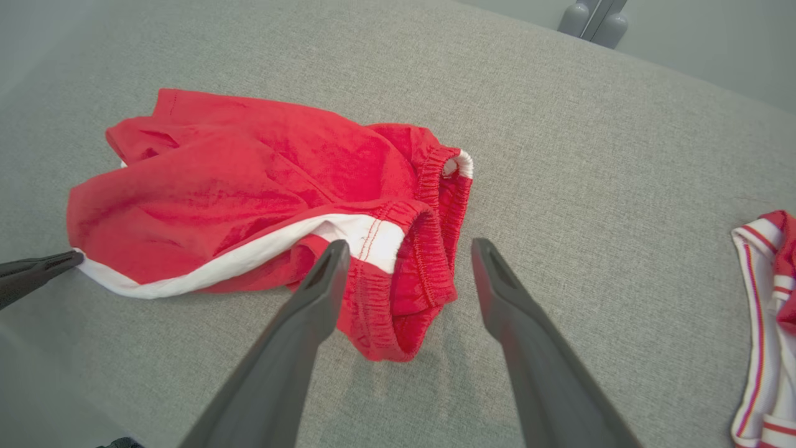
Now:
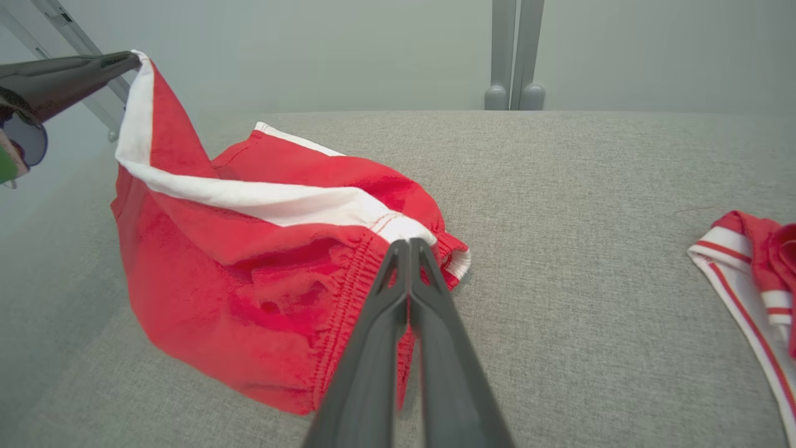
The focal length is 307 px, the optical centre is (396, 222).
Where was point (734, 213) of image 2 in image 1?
[781, 212]
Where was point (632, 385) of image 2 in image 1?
[663, 314]
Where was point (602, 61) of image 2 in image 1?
[697, 14]
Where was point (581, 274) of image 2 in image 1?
[648, 229]
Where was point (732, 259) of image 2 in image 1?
[763, 246]
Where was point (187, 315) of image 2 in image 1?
[322, 193]
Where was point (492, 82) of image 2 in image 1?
[578, 2]
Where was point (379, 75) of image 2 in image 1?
out of view
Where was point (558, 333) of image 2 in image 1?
[621, 269]
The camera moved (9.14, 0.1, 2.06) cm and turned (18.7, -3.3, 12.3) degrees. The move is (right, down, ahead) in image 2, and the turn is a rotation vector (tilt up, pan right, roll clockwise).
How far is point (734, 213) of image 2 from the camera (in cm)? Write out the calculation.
Match in image 1: (781, 212)
Lens distortion: too large to triangulate
Depth ~ 16.5 cm
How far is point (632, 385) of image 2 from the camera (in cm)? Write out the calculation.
Match in image 1: (663, 314)
Lens distortion: too large to triangulate
Depth ~ 14.4 cm
